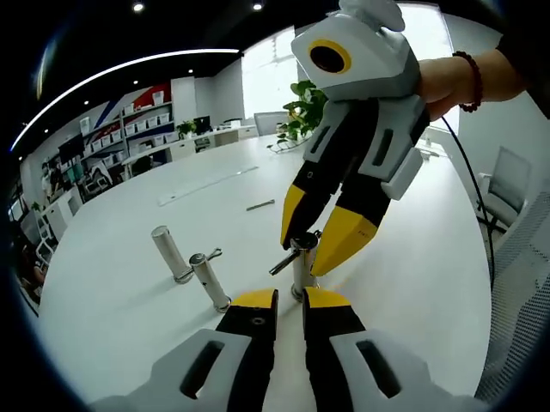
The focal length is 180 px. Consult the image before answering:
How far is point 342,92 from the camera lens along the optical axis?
110mm

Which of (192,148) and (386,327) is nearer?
(386,327)

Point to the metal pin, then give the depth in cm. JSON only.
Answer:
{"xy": [301, 276], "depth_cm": 13.5}

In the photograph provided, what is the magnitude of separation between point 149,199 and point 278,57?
376.5 cm

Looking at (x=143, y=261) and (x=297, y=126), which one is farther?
(x=297, y=126)

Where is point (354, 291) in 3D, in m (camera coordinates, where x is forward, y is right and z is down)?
(0.153, 0.066, 0.078)

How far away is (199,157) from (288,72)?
3020mm

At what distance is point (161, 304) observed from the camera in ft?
0.46

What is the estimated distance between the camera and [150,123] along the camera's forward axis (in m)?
3.46

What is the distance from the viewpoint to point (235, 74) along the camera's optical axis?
12.277 ft

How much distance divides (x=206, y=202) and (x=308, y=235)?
10.82 inches

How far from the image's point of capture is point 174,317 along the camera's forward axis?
0.426ft

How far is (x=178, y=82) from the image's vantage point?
3.72 meters

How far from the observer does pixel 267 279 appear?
0.18 meters

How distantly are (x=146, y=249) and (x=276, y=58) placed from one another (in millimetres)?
3962

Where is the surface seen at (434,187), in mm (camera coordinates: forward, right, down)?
(348, 378, -56)

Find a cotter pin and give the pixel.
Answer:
(283, 263)

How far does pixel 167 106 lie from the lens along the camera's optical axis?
12.169 ft

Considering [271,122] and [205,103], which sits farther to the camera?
[205,103]
